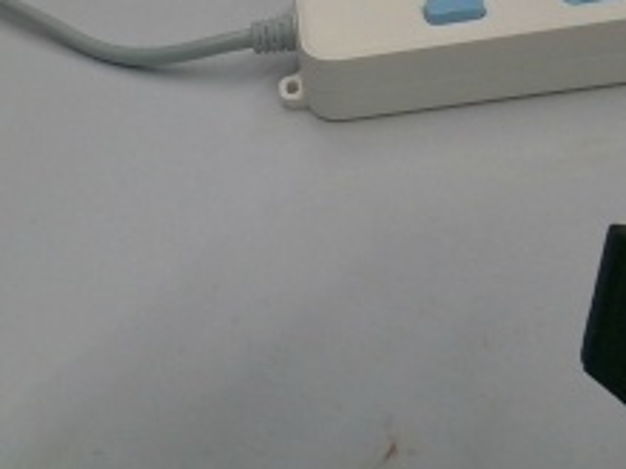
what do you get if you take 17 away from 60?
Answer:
60 minus 17 is 43.
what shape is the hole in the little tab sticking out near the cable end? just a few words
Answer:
small and round
Work out how far the spot at pixel (52, 319) is from the camera's viewpoint. Report lengths in centimeters.
Answer:
18.6
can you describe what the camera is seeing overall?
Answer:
a plain, light grey surface fills most of the view, with a small brownish mark near the bottom. along the top there's part of an off-white power strip with blue parts and a grey cord running off to the left. a dark, angular shape pokes in at the right edge, probably part of the gripper.
Depth reading at the strip at (559, 7) (centimeters)?
Answer:
20.3
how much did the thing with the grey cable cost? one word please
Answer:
unknown
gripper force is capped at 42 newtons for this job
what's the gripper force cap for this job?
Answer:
the gripper force is capped at 42 newtons.
From the viewpoint of this shot, is the spot at pixel (277, 206) under 10 centimetres away? Reply YES or NO.
Answer:
NO
